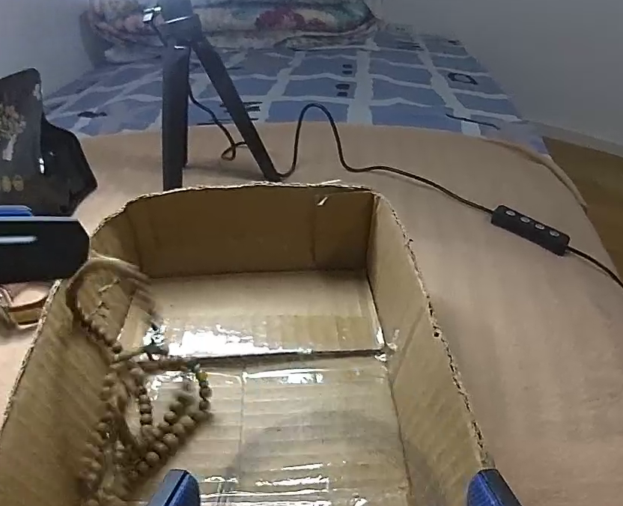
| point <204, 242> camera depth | 0.290 m |
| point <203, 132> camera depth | 0.540 m |
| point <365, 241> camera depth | 0.290 m |
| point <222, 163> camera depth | 0.464 m |
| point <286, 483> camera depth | 0.182 m |
